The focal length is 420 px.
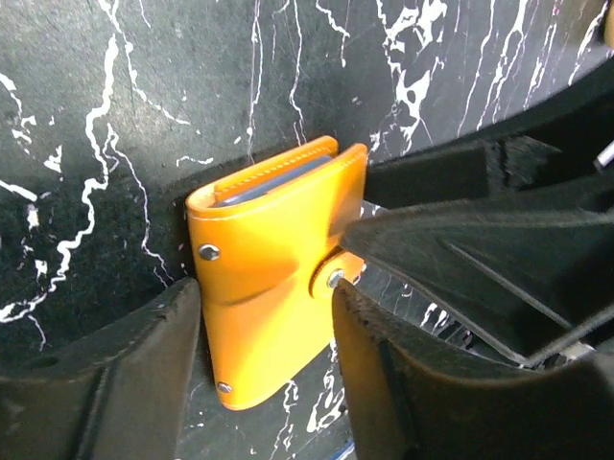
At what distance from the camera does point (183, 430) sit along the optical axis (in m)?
0.181

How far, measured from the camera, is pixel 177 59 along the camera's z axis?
0.108 meters

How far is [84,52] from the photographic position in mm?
91

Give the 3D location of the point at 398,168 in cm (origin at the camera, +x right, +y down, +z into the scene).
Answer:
(3.8, -2.6, 17.9)

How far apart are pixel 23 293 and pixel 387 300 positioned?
228 mm

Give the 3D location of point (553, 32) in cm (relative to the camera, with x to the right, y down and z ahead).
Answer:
(16.5, -13.3, 29.4)

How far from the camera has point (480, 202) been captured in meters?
0.141

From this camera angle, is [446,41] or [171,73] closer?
[171,73]

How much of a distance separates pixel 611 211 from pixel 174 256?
0.127 m

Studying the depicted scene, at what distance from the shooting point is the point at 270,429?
9.57 inches

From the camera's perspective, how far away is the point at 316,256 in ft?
0.539

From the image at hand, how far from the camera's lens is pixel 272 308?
0.159 meters

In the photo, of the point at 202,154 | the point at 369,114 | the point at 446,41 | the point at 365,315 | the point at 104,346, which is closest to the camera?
the point at 104,346

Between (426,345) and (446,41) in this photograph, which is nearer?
(426,345)

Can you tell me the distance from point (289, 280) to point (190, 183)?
0.054 m

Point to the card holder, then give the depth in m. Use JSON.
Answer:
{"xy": [272, 278], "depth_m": 0.150}

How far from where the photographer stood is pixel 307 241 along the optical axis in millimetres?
156

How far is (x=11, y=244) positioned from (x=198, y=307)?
0.058m
